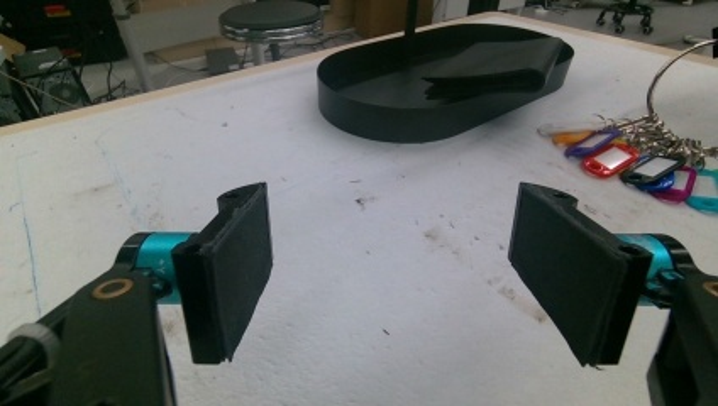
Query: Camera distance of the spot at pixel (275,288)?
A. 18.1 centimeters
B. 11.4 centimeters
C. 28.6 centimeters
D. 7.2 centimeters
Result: A. 18.1 centimeters
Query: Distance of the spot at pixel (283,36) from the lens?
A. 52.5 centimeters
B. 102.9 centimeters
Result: B. 102.9 centimeters
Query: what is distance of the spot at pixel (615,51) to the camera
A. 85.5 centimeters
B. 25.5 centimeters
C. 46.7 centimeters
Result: C. 46.7 centimeters
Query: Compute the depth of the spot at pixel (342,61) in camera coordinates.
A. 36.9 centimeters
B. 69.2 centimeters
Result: A. 36.9 centimeters
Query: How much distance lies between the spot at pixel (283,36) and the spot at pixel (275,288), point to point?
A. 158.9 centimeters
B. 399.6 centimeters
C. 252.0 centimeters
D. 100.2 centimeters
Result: D. 100.2 centimeters
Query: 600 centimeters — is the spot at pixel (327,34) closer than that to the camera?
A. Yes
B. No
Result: A. Yes
